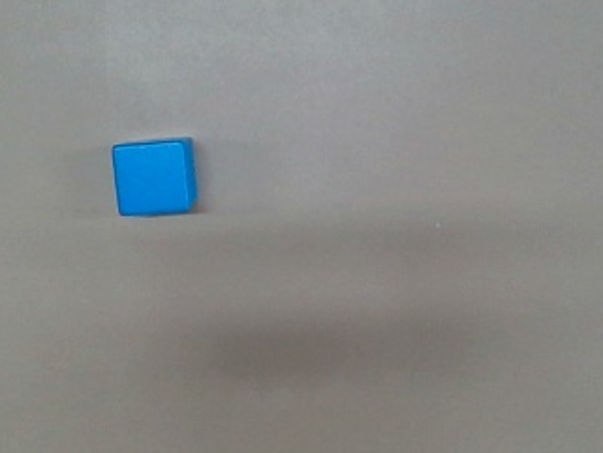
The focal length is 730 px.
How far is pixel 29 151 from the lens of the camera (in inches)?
21.29

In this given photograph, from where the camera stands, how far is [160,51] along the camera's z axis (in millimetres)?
529

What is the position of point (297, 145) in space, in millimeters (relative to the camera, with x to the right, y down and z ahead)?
(-3, -60, 543)

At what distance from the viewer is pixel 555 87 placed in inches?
21.18

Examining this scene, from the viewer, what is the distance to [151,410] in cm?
57.8

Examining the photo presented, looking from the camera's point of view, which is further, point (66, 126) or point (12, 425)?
point (12, 425)

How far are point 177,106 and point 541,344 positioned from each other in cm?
33.5

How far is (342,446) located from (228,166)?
24.2 cm

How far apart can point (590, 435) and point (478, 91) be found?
0.949ft

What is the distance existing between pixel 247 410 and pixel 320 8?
31.4 cm

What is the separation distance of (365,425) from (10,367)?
28.6 centimetres

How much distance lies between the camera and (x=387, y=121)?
541 millimetres

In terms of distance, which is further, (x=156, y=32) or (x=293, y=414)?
(x=293, y=414)

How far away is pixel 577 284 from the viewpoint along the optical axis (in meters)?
0.564

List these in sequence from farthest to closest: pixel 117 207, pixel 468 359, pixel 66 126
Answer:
pixel 468 359 → pixel 66 126 → pixel 117 207

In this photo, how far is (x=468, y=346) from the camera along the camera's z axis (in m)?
0.572

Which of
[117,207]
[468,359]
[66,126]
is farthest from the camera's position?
[468,359]

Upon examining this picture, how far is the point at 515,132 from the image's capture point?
54.3cm

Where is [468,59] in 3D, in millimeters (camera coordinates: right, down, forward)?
(122, -122, 533)

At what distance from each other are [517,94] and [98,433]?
16.47 inches

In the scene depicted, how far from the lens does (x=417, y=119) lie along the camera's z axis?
0.541m

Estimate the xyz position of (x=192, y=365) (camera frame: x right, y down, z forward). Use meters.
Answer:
(-0.086, 0.109, 0.572)

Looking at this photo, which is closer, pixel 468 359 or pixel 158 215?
pixel 158 215
